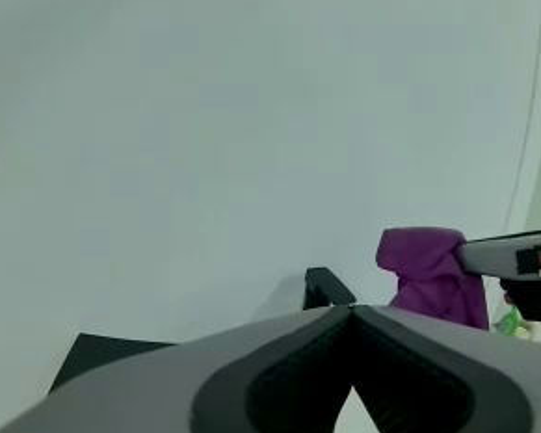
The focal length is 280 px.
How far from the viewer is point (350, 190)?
47.2 cm

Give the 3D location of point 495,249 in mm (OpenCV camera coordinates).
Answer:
(173, 33, 177)

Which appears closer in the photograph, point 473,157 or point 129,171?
point 129,171

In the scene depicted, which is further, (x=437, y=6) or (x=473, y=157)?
(x=473, y=157)

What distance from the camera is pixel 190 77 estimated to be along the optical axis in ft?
1.249

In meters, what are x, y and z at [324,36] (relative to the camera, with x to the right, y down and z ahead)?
(0.073, -0.284, 0.381)

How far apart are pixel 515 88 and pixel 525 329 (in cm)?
108.8

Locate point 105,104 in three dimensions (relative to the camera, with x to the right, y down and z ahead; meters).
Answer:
(-0.246, -0.150, 0.379)

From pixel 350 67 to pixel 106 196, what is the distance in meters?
0.430

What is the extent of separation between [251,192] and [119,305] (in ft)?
0.985

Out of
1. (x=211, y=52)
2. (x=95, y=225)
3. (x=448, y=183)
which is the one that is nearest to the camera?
(x=211, y=52)

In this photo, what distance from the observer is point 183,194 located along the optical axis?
0.435 m

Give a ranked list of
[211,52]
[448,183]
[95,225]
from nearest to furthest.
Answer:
[211,52] → [95,225] → [448,183]

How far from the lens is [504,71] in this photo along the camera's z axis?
0.437m

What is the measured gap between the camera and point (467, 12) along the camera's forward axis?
0.384m

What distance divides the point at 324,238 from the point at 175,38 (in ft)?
1.305

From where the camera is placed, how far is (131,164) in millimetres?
411

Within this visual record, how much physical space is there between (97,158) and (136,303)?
241 millimetres

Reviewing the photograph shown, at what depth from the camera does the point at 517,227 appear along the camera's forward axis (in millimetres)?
579

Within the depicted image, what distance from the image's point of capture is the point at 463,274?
196 millimetres

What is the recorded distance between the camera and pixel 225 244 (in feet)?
1.542

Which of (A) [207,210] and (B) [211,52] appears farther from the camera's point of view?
(A) [207,210]

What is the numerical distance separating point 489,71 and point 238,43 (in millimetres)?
531
